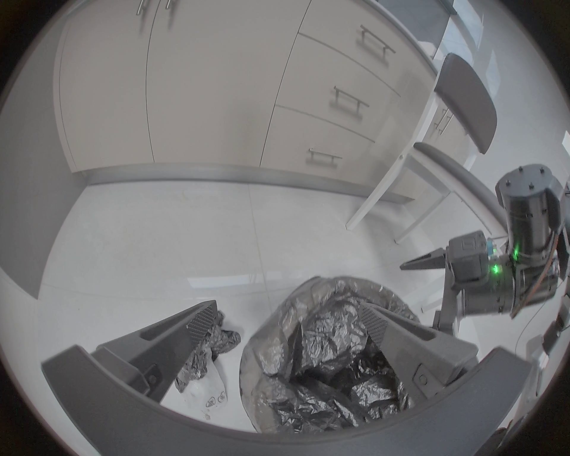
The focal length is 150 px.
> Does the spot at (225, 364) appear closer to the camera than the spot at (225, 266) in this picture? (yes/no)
yes
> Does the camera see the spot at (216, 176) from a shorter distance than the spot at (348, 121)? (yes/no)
no
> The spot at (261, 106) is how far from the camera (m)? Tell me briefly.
I'd say 0.375 m.
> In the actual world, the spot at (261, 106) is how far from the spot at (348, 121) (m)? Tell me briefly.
Straight line: 0.316 m.
